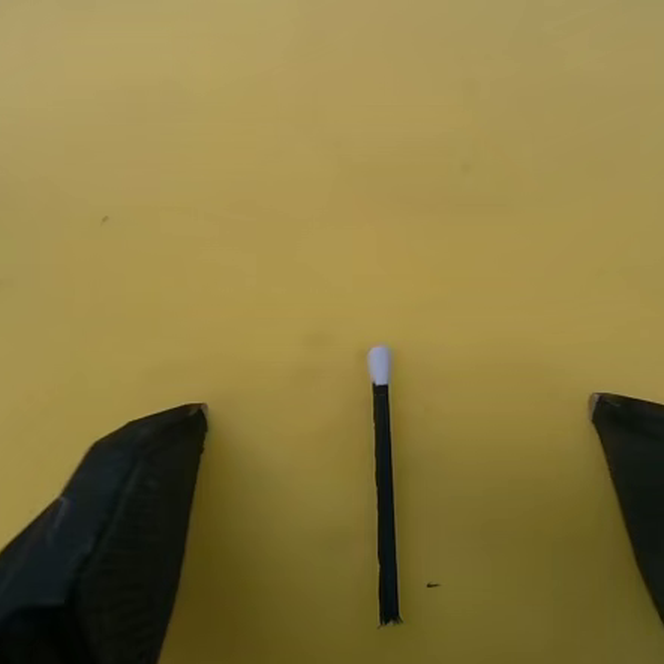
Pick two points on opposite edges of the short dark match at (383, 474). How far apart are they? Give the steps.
True size: about 4.6 cm
Edge pixels: (378, 346), (389, 623)
Size in pixels = sqrt((389 - 378)^2 + (623 - 346)^2) = 277 px
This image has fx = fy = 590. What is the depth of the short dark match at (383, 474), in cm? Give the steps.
Depth = focal length * true size / size in pixels = 590 * 4.6 / 277 = 9.8 cm
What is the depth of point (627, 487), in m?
0.089
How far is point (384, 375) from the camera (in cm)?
10.6
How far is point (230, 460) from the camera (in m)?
0.102
